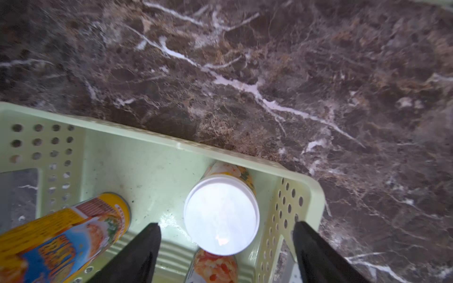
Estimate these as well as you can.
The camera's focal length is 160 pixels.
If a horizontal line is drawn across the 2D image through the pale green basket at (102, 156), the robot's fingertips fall below it.
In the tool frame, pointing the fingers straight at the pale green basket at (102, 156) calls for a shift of 0.174 meters to the left and 0.030 meters down.
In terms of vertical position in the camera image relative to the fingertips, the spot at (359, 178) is further up.
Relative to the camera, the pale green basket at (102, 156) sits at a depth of 0.224 meters.
